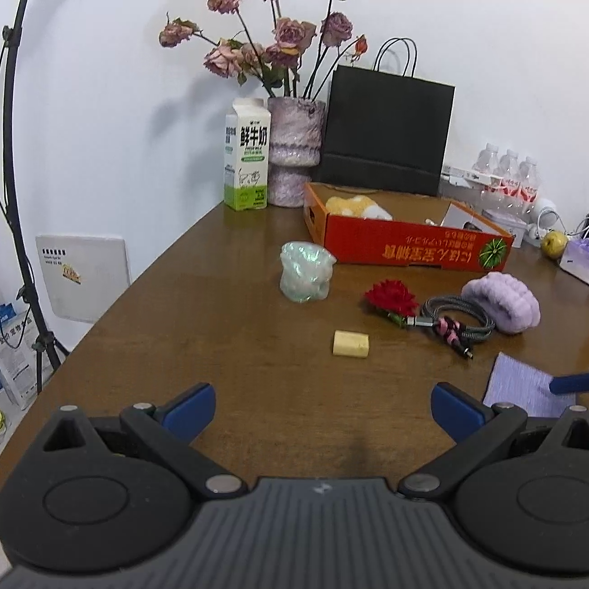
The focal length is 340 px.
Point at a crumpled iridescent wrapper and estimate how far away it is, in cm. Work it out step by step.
Pixel: (305, 277)
Endpoints: (297, 302), (311, 243)
Apparent size = sqrt((311 - 297)**2 + (302 - 243)**2) = 61 px
Real size ~ 6.7 cm
Distance from the camera = focal length * real size / apparent size = 340 * 6.7 / 61 = 37.3 cm
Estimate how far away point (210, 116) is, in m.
0.703
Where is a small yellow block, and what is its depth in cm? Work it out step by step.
Pixel: (350, 344)
Endpoints: (332, 342), (369, 346)
Apparent size = sqrt((369 - 332)**2 + (346 - 342)**2) = 37 px
Real size ~ 3.3 cm
Distance from the camera = focal length * real size / apparent size = 340 * 3.3 / 37 = 30.3 cm
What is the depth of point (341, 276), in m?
0.440
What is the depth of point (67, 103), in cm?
64.3
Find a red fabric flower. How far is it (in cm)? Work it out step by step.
Pixel: (391, 296)
Endpoints: (369, 289), (418, 303)
Apparent size = sqrt((418 - 369)**2 + (303 - 289)**2) = 51 px
Real size ~ 5.4 cm
Distance from the camera = focal length * real size / apparent size = 340 * 5.4 / 51 = 36.0 cm
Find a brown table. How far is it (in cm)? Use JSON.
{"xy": [198, 317], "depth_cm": 32.3}
